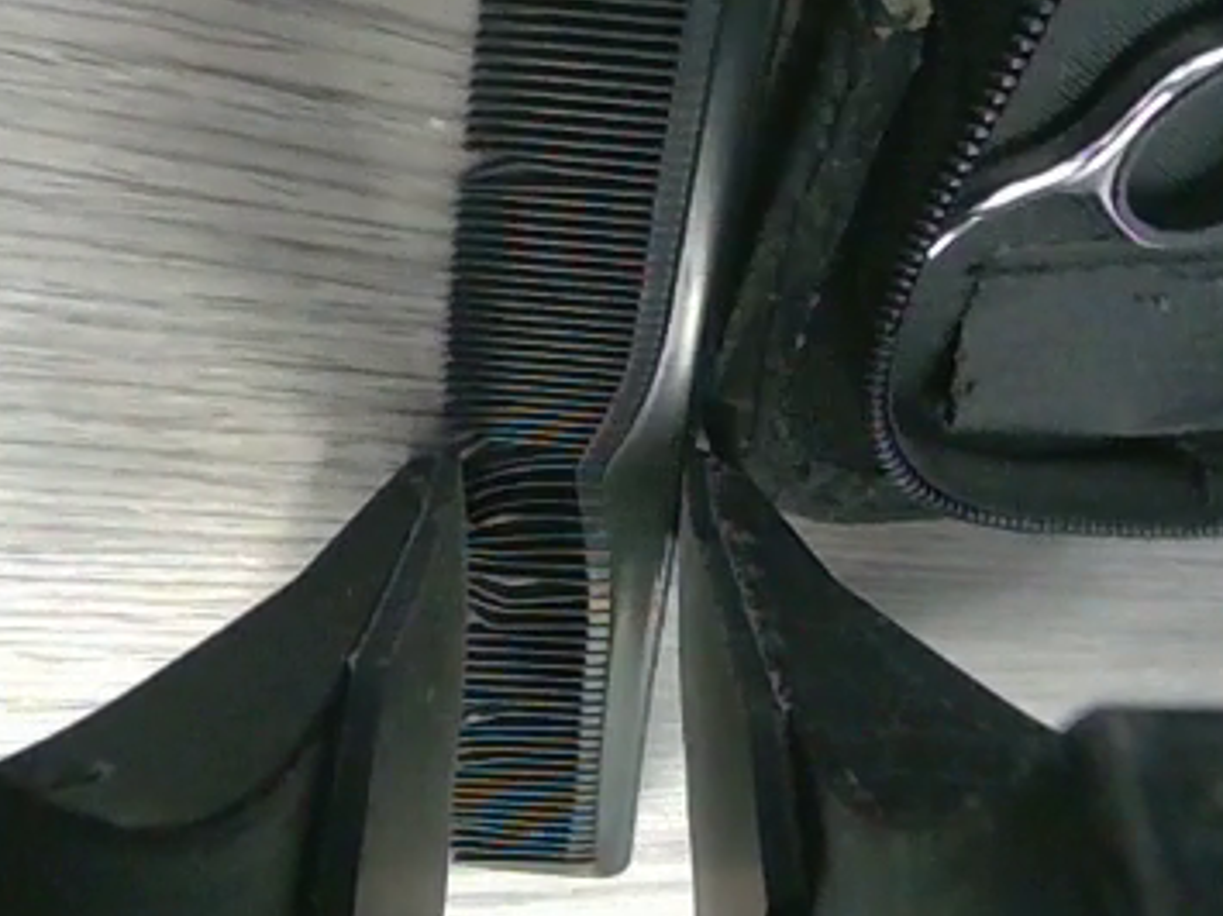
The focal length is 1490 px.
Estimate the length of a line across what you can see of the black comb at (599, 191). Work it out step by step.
Physical span ≈ 2.3 cm
Endpoints: (467, 174), (734, 210)
Span in pixels = √((734 − 467)² + (210 − 174)²) = 269 px
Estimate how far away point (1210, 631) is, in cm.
22.3
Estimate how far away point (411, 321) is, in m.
0.13
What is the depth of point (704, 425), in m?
0.14
